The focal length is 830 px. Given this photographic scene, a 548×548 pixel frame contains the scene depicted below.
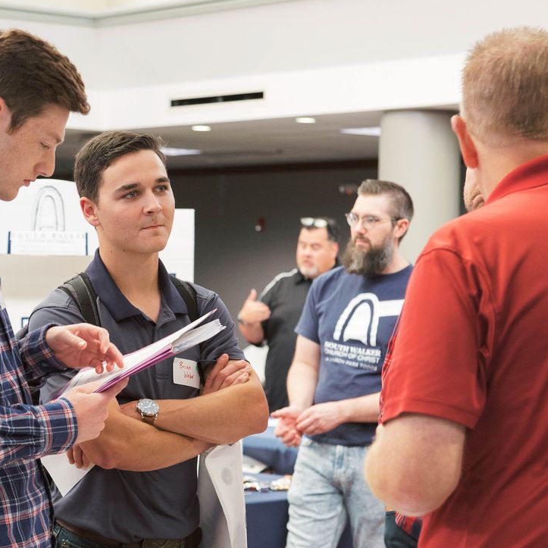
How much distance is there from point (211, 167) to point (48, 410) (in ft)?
30.4

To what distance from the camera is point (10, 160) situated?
4.66ft

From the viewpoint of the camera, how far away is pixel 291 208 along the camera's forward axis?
10.0 metres

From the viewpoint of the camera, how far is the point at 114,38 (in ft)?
23.6

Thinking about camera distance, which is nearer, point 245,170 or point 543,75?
point 543,75

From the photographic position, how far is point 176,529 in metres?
1.82

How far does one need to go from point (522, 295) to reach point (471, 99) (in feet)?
0.99

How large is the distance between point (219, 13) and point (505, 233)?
6.06 meters

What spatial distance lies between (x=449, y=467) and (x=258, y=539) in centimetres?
245

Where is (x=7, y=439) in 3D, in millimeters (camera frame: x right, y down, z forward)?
(-420, 260, 1305)

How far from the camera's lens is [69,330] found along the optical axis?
1.63m

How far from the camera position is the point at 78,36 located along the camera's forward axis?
7.14m

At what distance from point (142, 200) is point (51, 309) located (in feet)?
1.10

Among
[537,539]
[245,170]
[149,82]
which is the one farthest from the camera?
[245,170]

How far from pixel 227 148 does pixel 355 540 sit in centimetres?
609

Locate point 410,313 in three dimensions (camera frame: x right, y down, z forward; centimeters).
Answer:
(19, 5, 116)

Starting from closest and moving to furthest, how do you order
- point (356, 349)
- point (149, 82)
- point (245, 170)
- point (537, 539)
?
point (537, 539) < point (356, 349) < point (149, 82) < point (245, 170)

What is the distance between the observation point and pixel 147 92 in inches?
286

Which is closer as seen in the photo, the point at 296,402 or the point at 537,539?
the point at 537,539

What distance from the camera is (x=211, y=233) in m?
10.5

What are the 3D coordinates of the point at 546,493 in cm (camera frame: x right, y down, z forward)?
(37, 30, 112)

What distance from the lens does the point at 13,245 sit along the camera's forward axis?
391 centimetres

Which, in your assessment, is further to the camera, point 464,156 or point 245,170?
point 245,170
